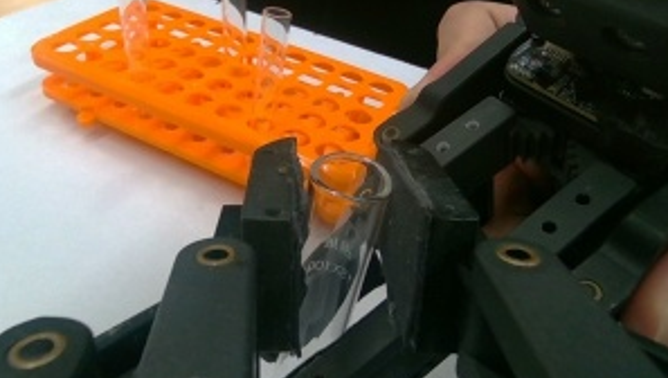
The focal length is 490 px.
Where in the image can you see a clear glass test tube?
(340, 241)

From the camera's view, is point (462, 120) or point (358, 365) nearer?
point (358, 365)

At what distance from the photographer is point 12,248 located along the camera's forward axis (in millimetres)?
247

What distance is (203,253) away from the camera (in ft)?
0.24

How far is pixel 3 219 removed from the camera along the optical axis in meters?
0.26

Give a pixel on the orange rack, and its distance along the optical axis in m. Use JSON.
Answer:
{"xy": [194, 73], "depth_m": 0.321}

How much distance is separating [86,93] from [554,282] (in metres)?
0.34

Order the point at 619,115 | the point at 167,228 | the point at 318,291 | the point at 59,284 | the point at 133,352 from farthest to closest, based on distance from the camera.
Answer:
1. the point at 167,228
2. the point at 59,284
3. the point at 619,115
4. the point at 318,291
5. the point at 133,352

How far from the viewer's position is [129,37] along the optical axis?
277 mm

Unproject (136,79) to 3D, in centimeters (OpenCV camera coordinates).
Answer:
(-12.8, -7.0, 30.2)

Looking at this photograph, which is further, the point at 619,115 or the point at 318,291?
the point at 619,115

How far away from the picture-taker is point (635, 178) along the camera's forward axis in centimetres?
11.5

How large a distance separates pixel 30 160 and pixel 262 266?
0.29 m

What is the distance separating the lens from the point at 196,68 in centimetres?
32.1

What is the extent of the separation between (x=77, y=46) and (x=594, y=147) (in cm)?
32.7

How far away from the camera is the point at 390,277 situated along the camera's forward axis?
3.67 inches

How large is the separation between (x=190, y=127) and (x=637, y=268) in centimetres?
24.2

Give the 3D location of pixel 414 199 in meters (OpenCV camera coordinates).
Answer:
(0.013, 0.002, 0.084)

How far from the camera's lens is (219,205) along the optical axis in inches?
11.74
